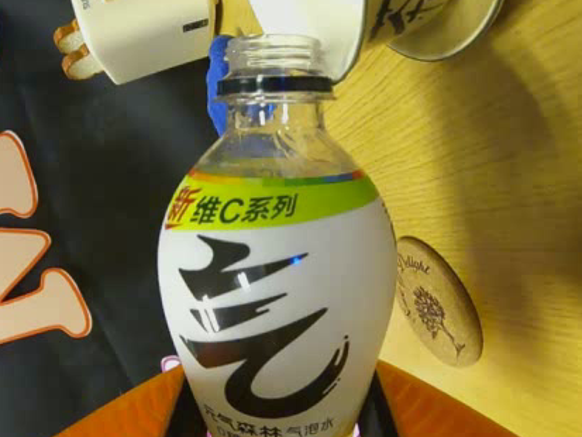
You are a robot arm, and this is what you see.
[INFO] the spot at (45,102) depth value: 24.7 inches
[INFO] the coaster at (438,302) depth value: 9.8 inches
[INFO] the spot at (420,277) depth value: 10.2 inches
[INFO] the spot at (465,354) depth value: 9.9 inches
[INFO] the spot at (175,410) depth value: 4.2 inches
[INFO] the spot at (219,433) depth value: 4.1 inches
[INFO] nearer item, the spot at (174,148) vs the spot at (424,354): The spot at (424,354)
